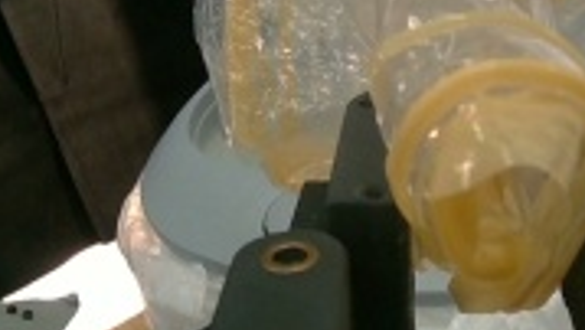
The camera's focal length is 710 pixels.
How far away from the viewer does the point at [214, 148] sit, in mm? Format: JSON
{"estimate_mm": 276}
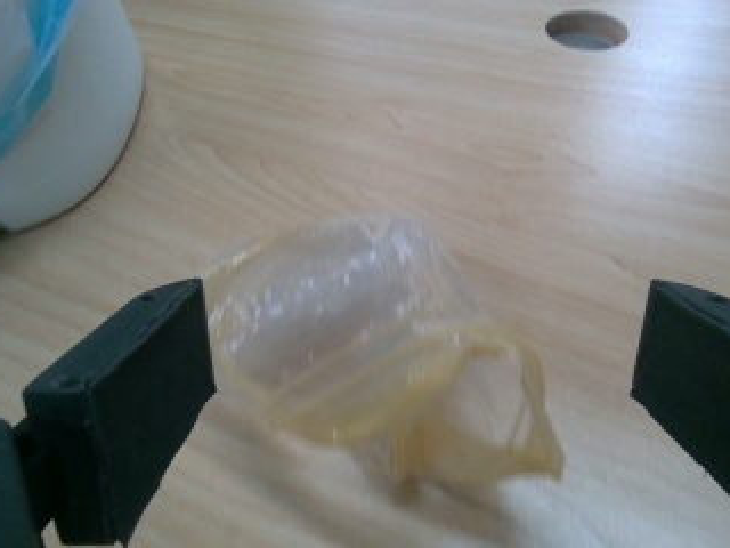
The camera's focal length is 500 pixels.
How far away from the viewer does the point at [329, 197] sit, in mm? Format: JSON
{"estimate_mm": 235}
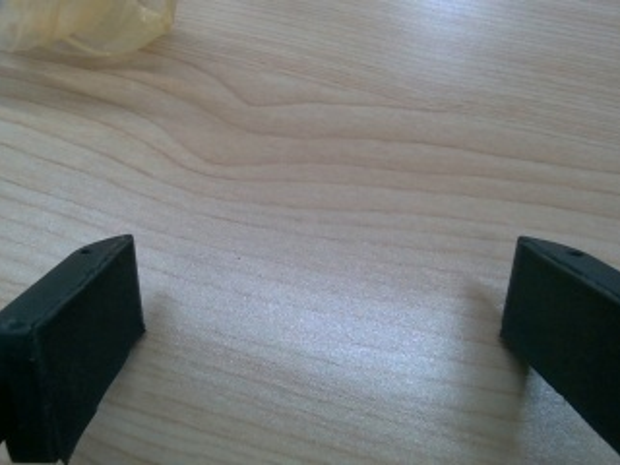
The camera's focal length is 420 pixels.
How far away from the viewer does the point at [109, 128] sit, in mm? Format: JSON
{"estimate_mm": 125}
